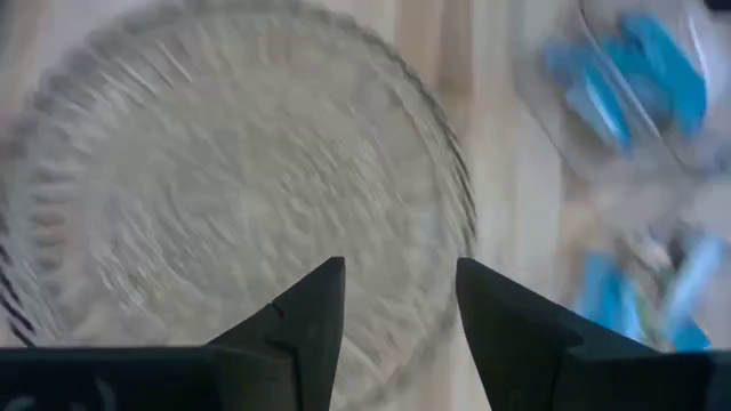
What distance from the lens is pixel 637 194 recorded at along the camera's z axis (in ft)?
1.183

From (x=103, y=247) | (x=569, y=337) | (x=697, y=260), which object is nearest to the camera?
(x=569, y=337)

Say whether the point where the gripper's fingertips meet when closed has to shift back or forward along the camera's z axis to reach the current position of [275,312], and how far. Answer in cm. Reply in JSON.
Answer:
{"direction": "back", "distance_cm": 3.9}

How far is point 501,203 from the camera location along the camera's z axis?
0.339m

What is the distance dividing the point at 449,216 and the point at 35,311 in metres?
0.324

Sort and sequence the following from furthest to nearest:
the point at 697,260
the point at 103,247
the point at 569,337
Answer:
1. the point at 697,260
2. the point at 103,247
3. the point at 569,337

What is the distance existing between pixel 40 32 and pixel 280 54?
0.187 meters

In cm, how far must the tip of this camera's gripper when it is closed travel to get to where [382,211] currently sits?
20.9

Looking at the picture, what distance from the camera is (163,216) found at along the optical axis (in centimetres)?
29.0

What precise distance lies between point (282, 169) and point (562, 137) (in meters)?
0.262

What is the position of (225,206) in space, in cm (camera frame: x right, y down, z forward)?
(-11.4, -0.1, 29.9)

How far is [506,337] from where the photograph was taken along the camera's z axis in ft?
0.255

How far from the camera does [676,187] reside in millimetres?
368

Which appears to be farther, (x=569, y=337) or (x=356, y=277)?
(x=356, y=277)

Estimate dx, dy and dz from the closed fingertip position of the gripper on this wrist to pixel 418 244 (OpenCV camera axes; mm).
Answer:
(33, 14, 210)

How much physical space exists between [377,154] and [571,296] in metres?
0.220

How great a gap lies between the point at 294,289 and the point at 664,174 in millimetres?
425

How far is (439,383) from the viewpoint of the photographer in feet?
1.020

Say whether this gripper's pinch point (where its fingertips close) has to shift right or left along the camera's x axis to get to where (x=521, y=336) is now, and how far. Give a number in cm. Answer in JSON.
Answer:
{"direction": "right", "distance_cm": 1.9}

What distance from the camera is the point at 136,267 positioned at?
28.2cm

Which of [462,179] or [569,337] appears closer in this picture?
[569,337]

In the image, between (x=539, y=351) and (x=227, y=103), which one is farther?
(x=227, y=103)

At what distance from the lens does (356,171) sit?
31.7cm

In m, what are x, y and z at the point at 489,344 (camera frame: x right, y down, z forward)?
(0.028, 0.032, 0.086)

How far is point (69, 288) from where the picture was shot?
27.2cm

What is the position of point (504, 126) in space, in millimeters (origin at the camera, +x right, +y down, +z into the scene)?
(127, -76, 347)

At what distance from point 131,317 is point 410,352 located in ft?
0.717
